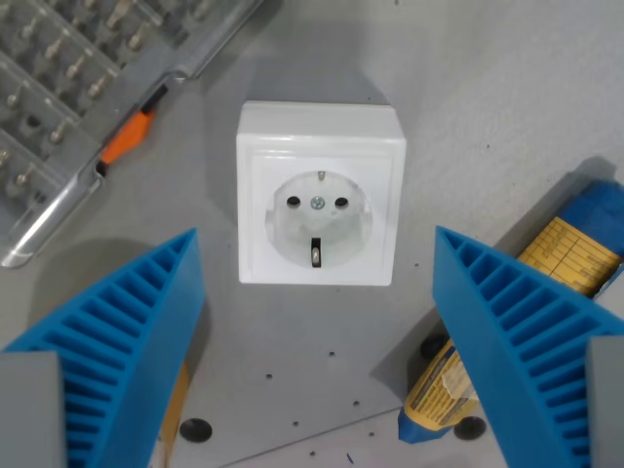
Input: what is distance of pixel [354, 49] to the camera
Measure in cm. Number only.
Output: 23.9
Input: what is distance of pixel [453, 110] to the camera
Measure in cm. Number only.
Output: 25.2
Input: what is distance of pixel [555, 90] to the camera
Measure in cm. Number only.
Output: 25.0
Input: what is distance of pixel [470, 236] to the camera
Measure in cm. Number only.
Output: 28.0
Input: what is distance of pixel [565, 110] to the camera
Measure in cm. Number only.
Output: 25.4
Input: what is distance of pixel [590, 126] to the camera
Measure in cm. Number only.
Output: 25.7
